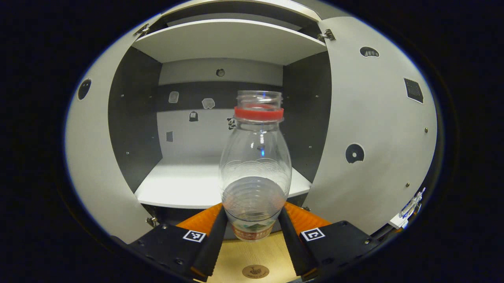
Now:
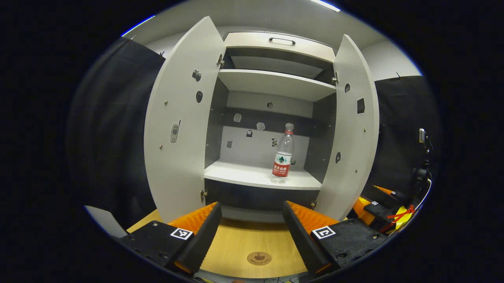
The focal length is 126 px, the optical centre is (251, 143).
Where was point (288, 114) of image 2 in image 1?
[246, 83]
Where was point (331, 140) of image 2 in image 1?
[322, 119]
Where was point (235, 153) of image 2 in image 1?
[180, 147]
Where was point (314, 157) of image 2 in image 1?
[290, 140]
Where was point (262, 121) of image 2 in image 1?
[209, 96]
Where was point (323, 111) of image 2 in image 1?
[300, 76]
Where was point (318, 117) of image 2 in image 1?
[292, 86]
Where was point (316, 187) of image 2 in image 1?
[305, 190]
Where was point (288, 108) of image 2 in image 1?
[247, 74]
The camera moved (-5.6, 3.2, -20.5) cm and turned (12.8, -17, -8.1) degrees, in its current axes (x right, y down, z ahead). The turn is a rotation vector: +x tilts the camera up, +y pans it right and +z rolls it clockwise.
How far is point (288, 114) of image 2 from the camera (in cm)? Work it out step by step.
In image 1: (246, 83)
Lens distortion: too large to triangulate
Depth: about 66.8 cm
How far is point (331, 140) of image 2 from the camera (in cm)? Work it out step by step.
In image 1: (322, 119)
Lens distortion: too large to triangulate
Depth: about 42.2 cm
